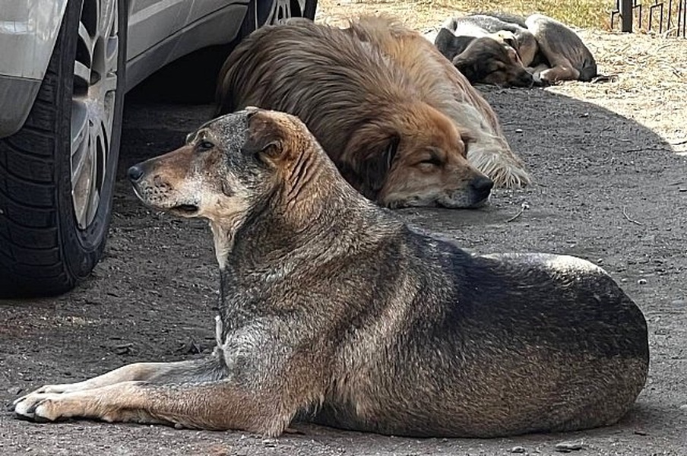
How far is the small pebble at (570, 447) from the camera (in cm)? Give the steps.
Edge pixels: (554, 447), (582, 447)
Actual span ≈ 8.0 cm
Span in the image = 582 - 554 = 28 px
Focal length ≈ 1370 px
Distance from the camera = focal length · actual span / span in the image = 1370 · 8.0 / 28 = 391.4 cm
